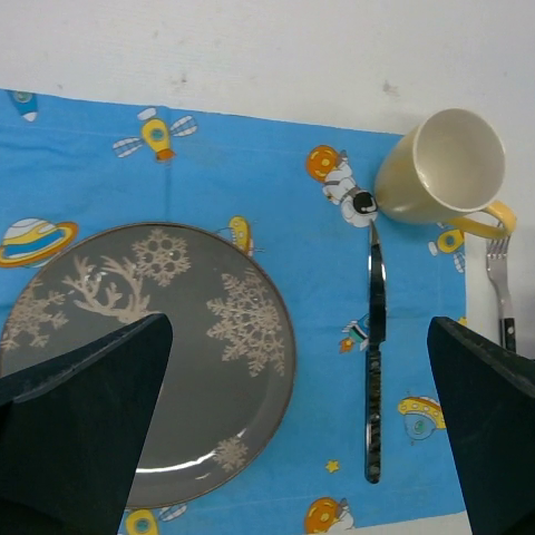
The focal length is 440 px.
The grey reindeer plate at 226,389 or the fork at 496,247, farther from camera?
the fork

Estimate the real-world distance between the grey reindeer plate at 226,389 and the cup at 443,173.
25.3 cm

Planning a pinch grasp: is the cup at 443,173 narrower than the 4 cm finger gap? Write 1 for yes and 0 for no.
0

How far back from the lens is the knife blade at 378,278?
40.0 cm

